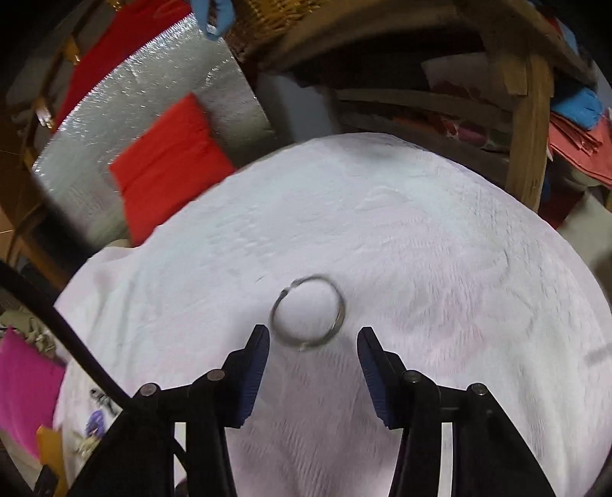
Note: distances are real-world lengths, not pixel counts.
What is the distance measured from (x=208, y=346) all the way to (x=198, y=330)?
25 mm

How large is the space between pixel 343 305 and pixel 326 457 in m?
0.112

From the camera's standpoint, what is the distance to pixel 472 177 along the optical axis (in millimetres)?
214

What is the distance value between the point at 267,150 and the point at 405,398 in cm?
91.1

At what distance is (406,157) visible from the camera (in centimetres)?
27.3

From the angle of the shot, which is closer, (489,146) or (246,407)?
(246,407)

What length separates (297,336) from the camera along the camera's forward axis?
0.573ft

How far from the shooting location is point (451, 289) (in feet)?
0.492

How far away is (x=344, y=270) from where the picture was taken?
197 mm

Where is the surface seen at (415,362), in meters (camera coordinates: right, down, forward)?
(0.067, 0.059, 0.131)

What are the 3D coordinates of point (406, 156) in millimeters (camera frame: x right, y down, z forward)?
(130, -154, 275)

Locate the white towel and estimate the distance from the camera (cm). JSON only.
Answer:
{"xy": [421, 237], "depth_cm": 18.9}

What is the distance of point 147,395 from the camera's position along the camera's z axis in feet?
0.199

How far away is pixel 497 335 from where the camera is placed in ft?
0.379

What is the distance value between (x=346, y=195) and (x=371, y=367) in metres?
0.212

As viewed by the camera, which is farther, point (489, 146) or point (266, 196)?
point (489, 146)

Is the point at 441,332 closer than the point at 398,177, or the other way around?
the point at 441,332

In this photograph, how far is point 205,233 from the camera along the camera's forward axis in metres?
0.339
